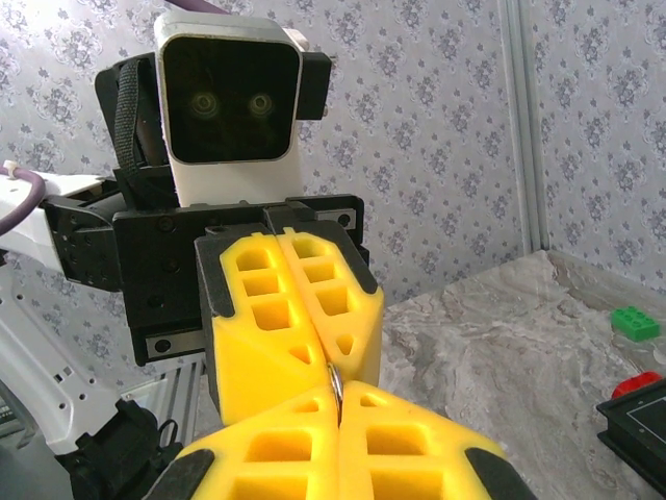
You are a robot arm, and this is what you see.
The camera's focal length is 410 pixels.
From the viewpoint of this photo, point 160,278 is 149 millimetres away.
The distance separating point 413,181 and point 546,360 is roughly 388 millimetres.
From the lens, point 335,459 is about 62 millimetres away.
The estimated depth of point 282,354 from the camera is 100 millimetres.
In this image, the depth of point 241,336 is roughly 103 millimetres.
